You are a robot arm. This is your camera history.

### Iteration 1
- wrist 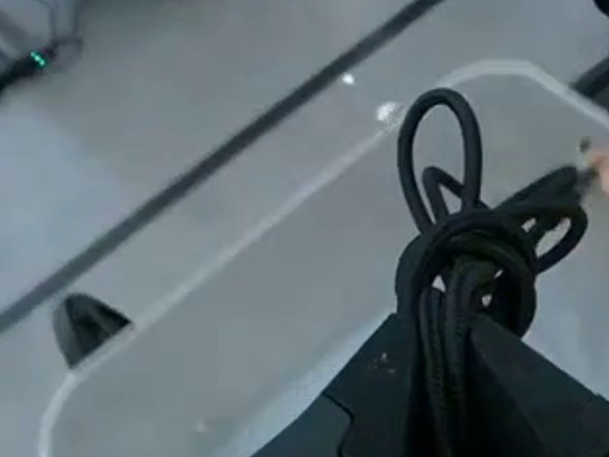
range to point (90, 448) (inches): 8

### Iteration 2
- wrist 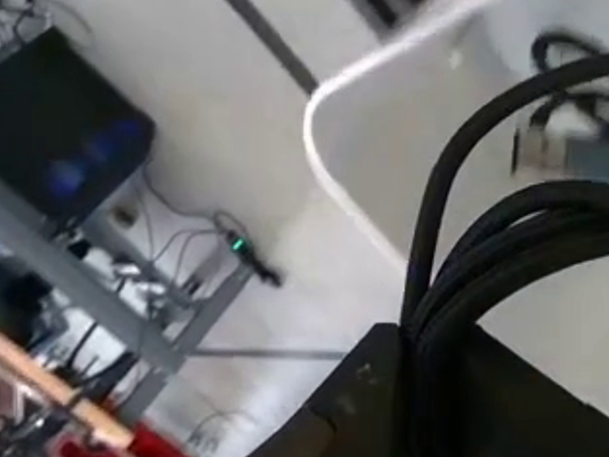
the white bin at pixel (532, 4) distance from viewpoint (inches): 7
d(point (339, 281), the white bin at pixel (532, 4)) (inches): 84
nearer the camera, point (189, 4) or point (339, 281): point (189, 4)
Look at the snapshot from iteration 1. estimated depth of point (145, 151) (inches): 71
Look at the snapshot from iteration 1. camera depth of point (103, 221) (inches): 68
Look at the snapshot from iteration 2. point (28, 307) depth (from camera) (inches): 112
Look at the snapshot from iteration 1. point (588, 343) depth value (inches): 9
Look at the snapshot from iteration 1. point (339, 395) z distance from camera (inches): 3
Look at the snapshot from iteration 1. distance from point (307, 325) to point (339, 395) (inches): 6
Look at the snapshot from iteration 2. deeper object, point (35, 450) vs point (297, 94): point (35, 450)
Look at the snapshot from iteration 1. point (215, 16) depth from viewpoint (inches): 79
